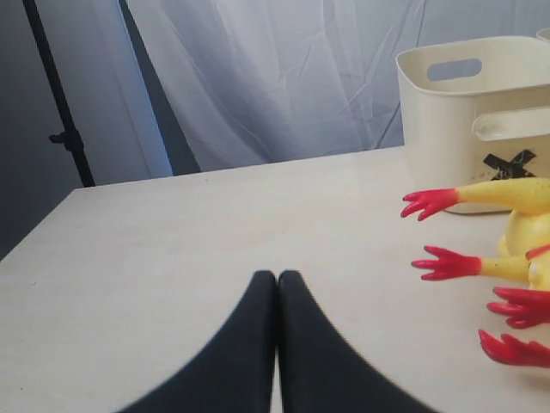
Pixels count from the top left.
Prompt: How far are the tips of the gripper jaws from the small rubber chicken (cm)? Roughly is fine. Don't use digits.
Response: thirty centimetres

